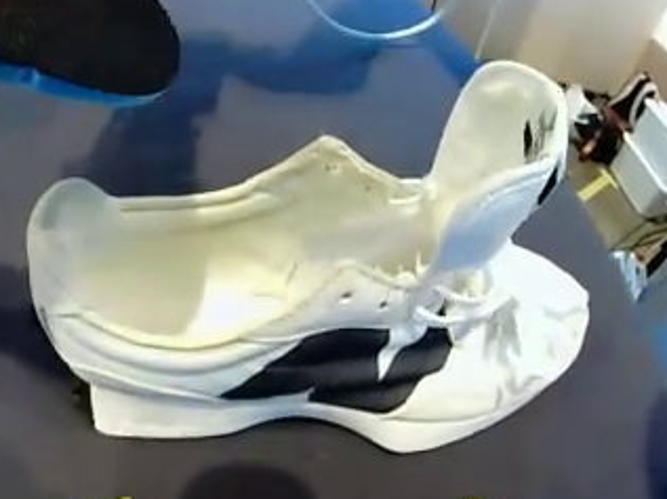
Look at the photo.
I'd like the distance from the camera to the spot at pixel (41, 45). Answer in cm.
7.3 cm
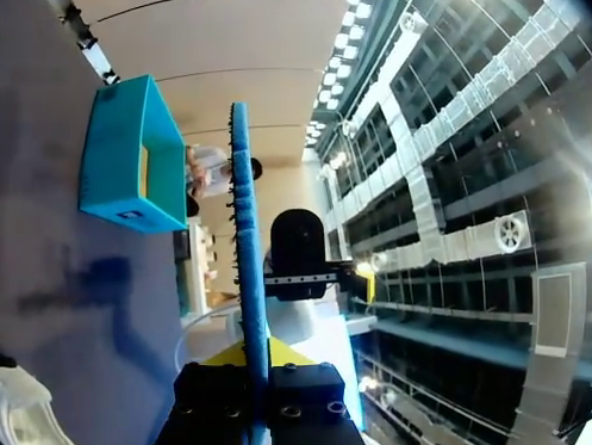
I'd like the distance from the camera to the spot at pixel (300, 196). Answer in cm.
284.5 cm
